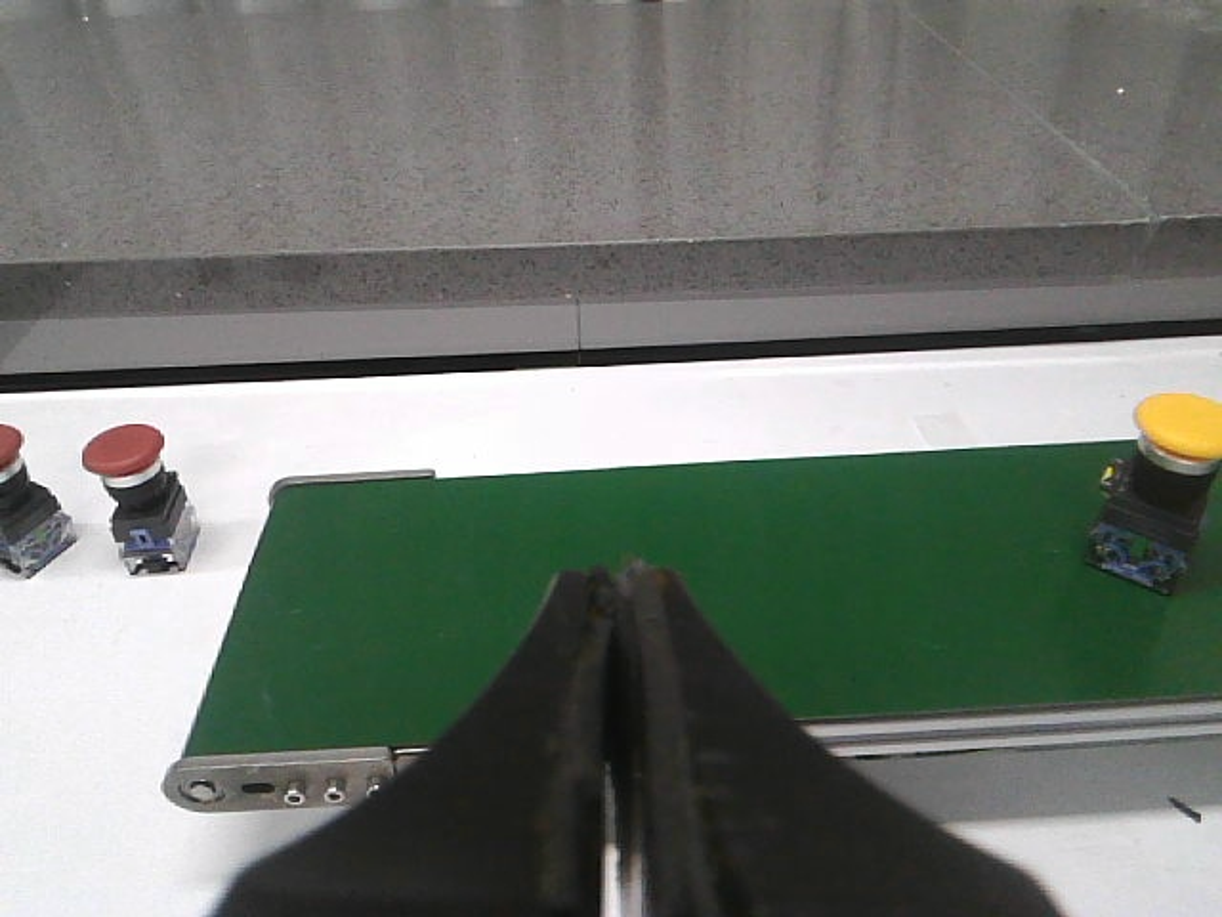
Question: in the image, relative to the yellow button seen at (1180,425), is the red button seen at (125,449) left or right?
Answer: left

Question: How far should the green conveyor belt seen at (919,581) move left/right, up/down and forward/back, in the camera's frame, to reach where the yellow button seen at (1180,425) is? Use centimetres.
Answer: right by 9.5, then up by 6.6, then back by 2.3

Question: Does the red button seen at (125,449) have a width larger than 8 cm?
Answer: No.

